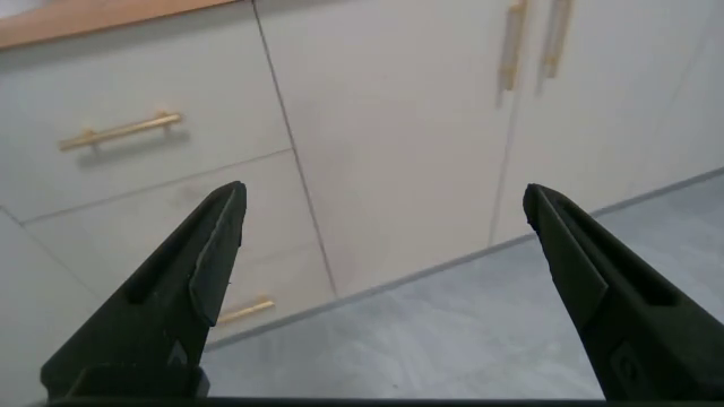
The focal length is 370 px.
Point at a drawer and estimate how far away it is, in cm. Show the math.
Position in the image: (182, 63)
Edge pixels: (107, 32), (148, 187)
Size in pixels = √((148 − 107)² + (187 − 32)²) = 160 px
True size ≈ 23.0 cm
Distance from the camera = focal length × true size ÷ size in pixels = 370 × 23.0 ÷ 160 = 53.2 cm
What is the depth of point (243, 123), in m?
0.57
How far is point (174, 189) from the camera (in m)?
0.60
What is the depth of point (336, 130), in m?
0.64
